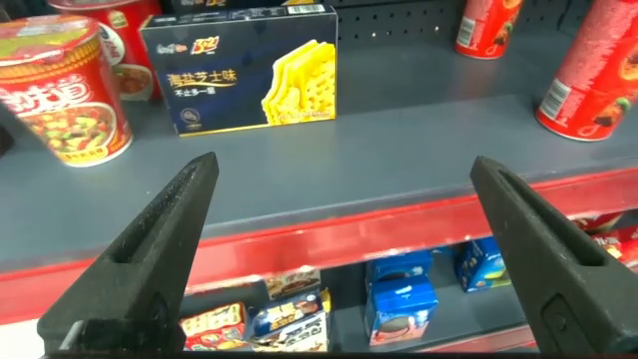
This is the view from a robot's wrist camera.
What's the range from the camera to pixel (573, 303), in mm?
Around 75 millimeters
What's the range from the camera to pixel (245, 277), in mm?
Around 250 millimeters
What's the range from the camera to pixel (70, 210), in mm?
Around 260 millimeters
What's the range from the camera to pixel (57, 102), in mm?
Around 244 millimeters
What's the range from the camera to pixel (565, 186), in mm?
Around 281 millimeters
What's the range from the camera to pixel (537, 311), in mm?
Around 88 millimeters
